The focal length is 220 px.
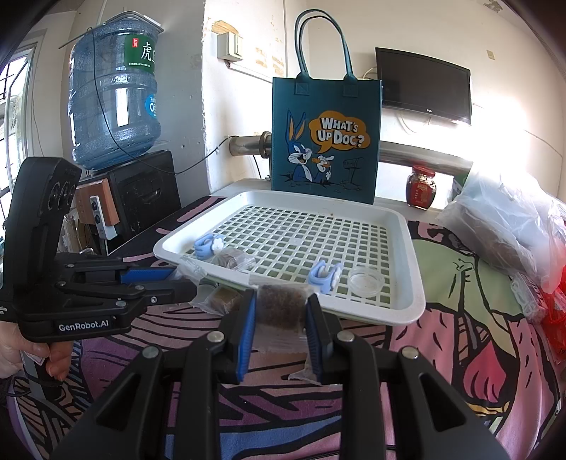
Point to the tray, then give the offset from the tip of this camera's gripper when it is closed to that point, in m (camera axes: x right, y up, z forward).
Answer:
(406,304), offset (0.118, -0.025, 0.045)

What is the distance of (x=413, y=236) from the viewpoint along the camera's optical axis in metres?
0.330

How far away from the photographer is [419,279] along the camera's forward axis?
18.8 centimetres

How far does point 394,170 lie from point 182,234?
59.86 inches

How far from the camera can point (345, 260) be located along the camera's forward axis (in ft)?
0.866

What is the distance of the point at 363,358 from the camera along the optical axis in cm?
6.4

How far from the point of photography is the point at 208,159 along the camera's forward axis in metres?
0.541

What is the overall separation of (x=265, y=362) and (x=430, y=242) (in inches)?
12.83

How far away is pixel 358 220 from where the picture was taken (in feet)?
1.188

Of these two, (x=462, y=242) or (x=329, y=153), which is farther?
(x=329, y=153)

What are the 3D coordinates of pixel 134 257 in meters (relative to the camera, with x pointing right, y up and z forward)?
(-0.232, -0.028, 0.288)

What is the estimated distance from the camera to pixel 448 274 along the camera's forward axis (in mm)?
238

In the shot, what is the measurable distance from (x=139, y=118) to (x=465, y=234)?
0.728 metres

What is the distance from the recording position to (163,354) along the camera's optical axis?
2.59 inches

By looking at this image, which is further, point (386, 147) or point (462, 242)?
point (386, 147)

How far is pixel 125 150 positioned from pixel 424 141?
168.4cm

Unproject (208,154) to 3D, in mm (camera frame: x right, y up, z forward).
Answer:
(-195, 228, 535)

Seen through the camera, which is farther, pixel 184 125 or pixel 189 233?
pixel 184 125
